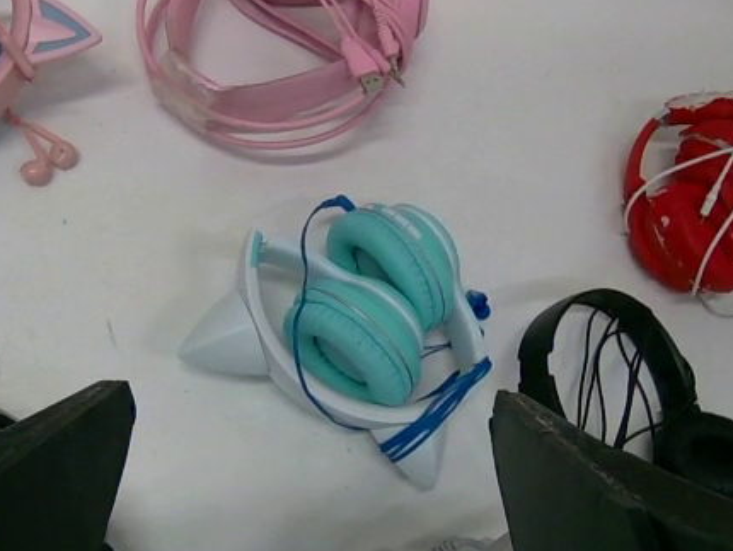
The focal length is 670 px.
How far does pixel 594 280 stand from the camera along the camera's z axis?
0.524 m

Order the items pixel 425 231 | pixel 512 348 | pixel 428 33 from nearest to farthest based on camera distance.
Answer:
1. pixel 425 231
2. pixel 512 348
3. pixel 428 33

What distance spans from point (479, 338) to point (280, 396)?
0.129 meters

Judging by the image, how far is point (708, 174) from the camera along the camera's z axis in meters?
0.517

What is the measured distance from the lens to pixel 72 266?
40.2cm

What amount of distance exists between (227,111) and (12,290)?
0.559ft

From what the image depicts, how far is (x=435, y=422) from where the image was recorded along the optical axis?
38.6 cm

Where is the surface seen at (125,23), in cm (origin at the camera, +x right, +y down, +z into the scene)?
(-17.3, -18.0, 48.3)

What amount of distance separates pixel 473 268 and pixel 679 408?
0.580 ft

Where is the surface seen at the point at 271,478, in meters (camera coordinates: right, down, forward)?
(-0.056, 0.121, 0.389)

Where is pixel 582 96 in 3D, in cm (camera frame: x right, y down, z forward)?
(18.5, -15.3, 59.9)

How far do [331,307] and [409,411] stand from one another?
0.078 meters

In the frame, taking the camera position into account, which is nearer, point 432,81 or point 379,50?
point 379,50

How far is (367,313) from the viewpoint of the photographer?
363 millimetres

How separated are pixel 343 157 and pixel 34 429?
15.92 inches

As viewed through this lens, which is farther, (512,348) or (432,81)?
(432,81)

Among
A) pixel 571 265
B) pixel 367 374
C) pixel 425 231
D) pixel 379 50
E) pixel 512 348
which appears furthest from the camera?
pixel 571 265

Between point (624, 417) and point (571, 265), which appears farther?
point (571, 265)

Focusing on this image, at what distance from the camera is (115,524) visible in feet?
1.156

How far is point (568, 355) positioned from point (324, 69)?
0.856 ft

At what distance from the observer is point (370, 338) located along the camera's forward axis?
0.358 metres

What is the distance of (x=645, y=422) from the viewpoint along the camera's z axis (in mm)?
485

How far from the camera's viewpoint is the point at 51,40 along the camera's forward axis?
0.401m
